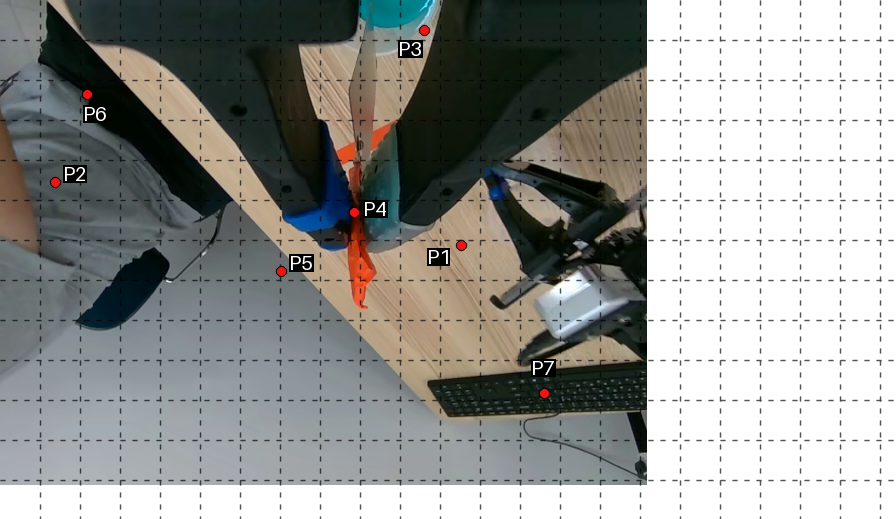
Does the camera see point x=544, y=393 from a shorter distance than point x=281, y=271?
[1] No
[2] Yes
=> 2
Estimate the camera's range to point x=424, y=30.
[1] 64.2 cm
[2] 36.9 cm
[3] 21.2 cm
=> 2
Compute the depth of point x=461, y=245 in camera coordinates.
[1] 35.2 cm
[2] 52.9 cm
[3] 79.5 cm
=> 2
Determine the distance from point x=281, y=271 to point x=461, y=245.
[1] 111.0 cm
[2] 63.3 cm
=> 2
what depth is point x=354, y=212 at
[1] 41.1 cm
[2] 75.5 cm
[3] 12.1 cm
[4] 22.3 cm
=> 3
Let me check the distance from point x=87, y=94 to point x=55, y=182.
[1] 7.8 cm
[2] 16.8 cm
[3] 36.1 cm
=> 2
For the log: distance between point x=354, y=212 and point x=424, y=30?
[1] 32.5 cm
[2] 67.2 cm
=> 1
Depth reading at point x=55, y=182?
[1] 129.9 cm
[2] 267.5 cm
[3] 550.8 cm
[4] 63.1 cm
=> 4
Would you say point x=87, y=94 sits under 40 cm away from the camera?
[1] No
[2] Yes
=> 1
